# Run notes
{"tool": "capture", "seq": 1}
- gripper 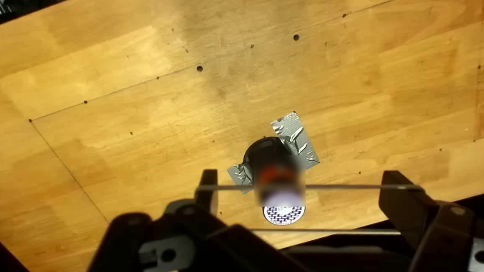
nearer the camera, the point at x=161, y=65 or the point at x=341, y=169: The point at x=161, y=65
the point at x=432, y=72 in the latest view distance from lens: 521 mm
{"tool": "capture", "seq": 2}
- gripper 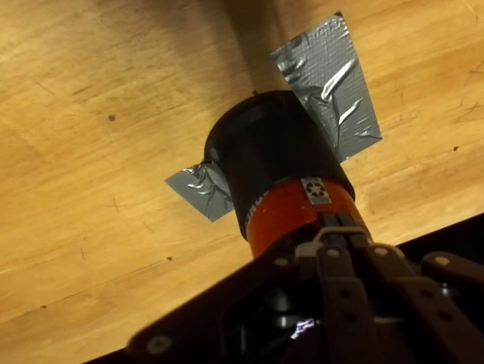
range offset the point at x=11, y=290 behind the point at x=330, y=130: 81 mm
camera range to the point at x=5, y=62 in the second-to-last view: 472 mm
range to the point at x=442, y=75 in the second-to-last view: 523 mm
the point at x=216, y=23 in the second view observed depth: 208 mm
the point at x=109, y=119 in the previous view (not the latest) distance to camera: 529 mm
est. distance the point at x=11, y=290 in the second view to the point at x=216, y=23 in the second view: 317 mm
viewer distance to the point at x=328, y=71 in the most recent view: 243 mm
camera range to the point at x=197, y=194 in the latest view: 315 mm
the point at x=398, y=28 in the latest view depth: 233 mm
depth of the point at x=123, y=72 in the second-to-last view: 490 mm
